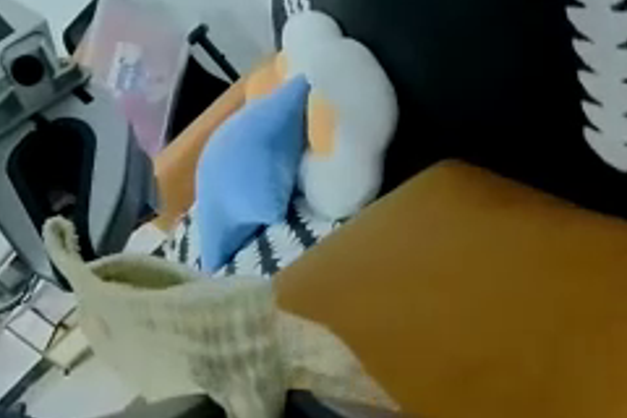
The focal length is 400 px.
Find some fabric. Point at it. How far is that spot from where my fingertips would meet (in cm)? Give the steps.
Where the fingertips would meet: at (245, 392), depth: about 10.7 cm
Fabric: at (252, 160), depth: about 60.4 cm
Ahead = object depth - fingertip depth = 60.4 - 10.7 = 49.7 cm
Right of the fingertips: about -2.1 cm
Down from the fingertips: about -12.3 cm
Straight-line distance = sqrt(ahead^2 + right^2 + down^2) = sqrt(49.7^2 + (-2.1)^2 + (-12.3)^2) = 51.2 cm
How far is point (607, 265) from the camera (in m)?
0.16
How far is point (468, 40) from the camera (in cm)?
26.5
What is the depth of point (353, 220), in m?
0.34
